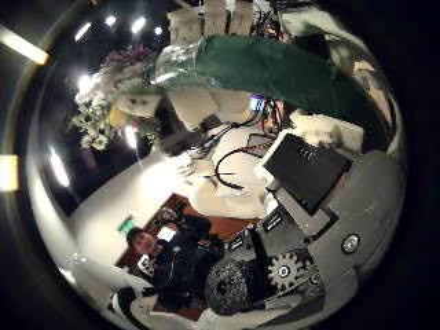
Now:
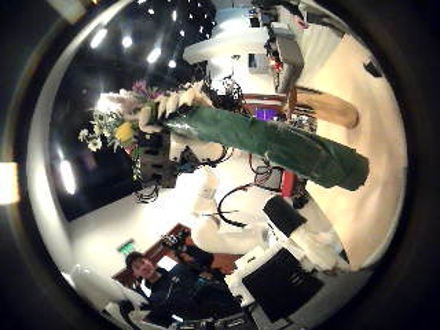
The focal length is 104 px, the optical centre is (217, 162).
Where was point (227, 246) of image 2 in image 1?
[227, 209]
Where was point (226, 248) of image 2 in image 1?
[225, 210]
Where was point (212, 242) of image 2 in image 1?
[211, 205]
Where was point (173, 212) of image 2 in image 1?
[167, 182]
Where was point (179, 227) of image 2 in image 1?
[174, 197]
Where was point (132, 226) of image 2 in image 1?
[129, 202]
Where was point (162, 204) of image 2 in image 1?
[156, 175]
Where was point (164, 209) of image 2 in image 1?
[157, 180]
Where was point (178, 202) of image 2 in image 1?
[170, 172]
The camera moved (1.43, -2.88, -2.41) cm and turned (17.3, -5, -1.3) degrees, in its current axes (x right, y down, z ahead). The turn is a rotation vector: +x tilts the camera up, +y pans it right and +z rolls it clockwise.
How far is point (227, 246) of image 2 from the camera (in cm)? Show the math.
Match in image 1: (227, 209)
Lens distortion: too large to triangulate
Estimated depth ≈ 32.2 cm
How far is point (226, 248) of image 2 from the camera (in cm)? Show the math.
Match in image 1: (225, 210)
Lens distortion: too large to triangulate
Estimated depth ≈ 32.1 cm
